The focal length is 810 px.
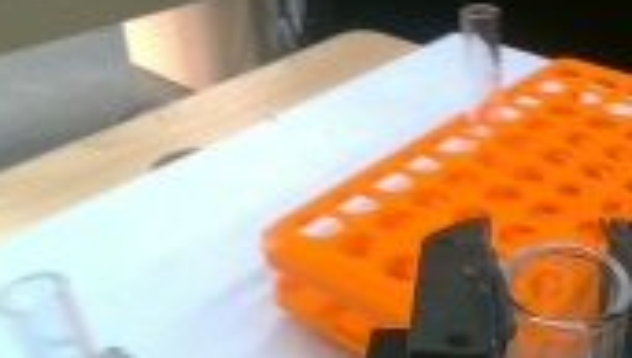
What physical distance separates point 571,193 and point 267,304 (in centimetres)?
14.3

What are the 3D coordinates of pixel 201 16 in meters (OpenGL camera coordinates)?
(-0.259, 0.381, -2.061)

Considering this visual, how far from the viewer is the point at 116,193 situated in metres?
0.456

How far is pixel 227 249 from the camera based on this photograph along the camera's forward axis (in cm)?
40.2

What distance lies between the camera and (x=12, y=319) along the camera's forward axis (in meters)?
0.193

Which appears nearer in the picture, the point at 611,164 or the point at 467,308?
the point at 467,308

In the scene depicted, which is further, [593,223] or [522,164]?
[522,164]

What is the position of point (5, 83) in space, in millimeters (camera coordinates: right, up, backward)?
(-804, 243, -2364)

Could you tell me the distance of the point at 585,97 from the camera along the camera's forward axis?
1.384ft

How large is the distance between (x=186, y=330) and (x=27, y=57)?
2.311m

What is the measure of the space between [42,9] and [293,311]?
146.2 cm

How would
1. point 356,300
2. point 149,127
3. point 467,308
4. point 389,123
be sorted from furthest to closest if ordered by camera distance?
point 149,127
point 389,123
point 356,300
point 467,308

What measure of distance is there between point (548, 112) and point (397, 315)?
175 millimetres

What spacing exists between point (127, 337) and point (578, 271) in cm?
28.3

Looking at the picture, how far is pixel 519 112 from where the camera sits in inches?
16.12

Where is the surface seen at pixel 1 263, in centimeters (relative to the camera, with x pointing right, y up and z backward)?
(-14.4, -4.1, -40.6)

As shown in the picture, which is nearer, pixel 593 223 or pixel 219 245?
pixel 593 223

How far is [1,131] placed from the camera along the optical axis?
6.930 feet

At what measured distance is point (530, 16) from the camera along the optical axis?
1335 millimetres

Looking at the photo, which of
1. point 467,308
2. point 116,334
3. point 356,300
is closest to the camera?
point 467,308

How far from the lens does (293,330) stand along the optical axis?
346 millimetres

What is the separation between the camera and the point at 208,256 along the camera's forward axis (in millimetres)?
399

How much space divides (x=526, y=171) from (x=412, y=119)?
0.528ft
